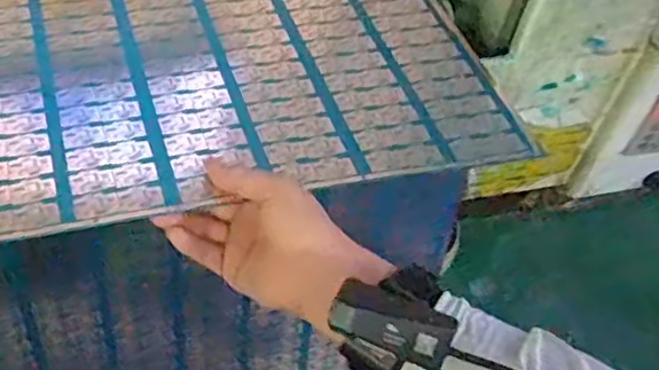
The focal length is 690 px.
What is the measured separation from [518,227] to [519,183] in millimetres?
194

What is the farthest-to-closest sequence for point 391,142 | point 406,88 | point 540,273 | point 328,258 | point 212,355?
point 540,273 > point 212,355 > point 406,88 > point 391,142 > point 328,258

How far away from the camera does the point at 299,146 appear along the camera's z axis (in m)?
0.553

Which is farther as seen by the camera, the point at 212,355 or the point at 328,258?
the point at 212,355

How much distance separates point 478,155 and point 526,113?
0.684 ft

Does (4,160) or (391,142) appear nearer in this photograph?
(4,160)

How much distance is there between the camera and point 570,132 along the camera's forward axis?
812mm

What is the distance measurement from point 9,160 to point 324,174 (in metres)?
0.236

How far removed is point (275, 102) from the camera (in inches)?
22.88

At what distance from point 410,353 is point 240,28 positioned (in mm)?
370

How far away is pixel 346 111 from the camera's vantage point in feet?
1.939

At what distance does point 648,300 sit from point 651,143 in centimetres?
22.5

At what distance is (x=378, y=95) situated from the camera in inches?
24.26

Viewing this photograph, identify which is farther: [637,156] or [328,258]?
[637,156]

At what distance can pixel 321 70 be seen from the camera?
2.031ft

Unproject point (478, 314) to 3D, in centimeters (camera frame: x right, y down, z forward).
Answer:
(9.2, 8.2, 44.3)

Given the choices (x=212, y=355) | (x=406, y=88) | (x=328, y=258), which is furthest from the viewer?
(x=212, y=355)

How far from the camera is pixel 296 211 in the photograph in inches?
18.37

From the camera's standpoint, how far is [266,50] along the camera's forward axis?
0.630 meters

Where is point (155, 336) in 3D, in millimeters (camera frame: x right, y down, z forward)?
(-192, 166, 736)

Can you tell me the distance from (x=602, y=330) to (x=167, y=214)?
74.9cm

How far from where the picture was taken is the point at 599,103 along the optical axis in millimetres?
792

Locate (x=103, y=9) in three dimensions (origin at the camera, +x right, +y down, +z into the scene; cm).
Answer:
(-20.9, -16.2, 63.6)
